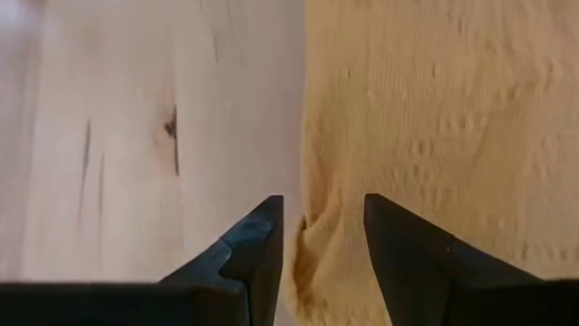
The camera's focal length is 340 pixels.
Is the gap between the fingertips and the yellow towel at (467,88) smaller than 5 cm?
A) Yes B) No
B)
